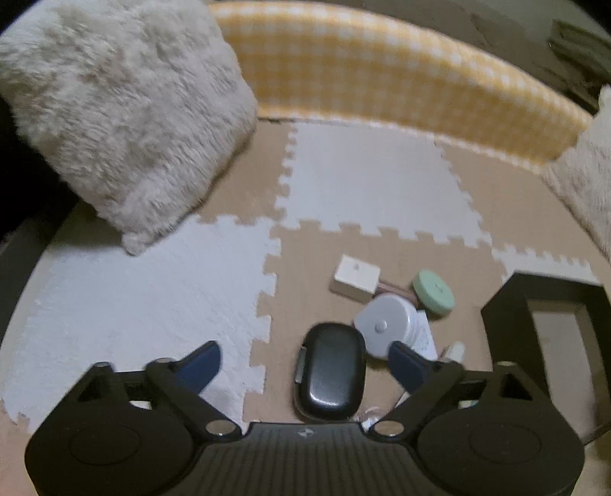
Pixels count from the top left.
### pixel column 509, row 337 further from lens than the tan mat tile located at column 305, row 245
No.

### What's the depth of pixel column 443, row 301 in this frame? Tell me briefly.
About 0.247 metres from the camera.

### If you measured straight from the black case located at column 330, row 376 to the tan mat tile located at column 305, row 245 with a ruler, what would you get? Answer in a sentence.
I'd say 0.155 metres.

